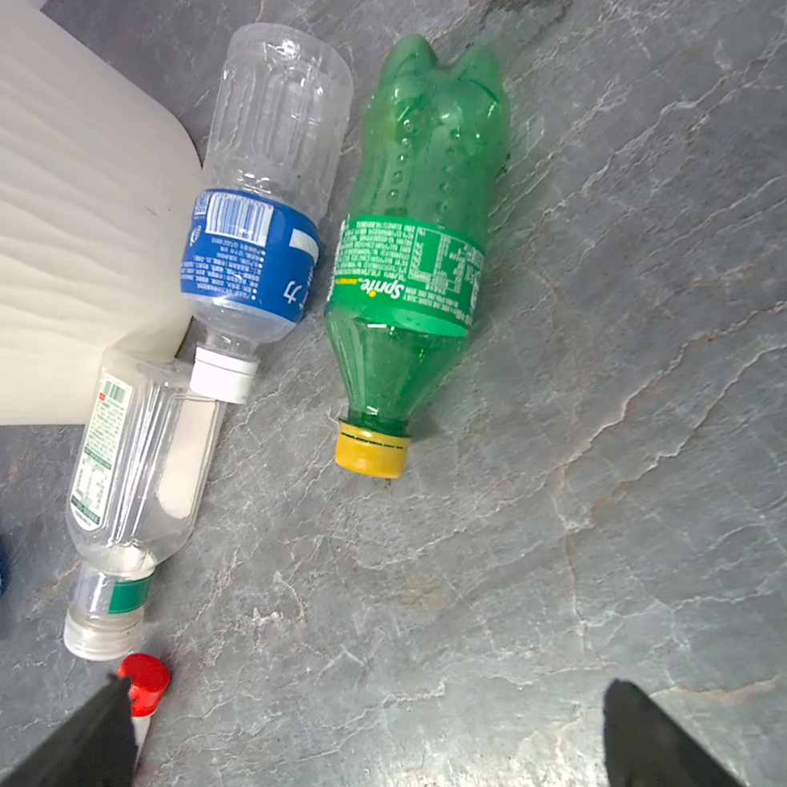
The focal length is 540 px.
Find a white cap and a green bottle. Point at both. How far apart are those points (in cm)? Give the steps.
White cap: at (222, 375), depth: about 26.4 cm
Green bottle: at (435, 118), depth: about 20.3 cm
Offset in the image plane: about 13.0 cm
Depth offset = 26.4 - 20.3 = 6.1 cm
Total distance = sqrt(offset in the image plane^2 + depth offset^2) = sqrt(13.0^2 + 6.1^2) = 14.4 cm
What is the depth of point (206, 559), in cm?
32.0
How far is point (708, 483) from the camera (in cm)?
19.5
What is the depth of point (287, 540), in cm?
29.0
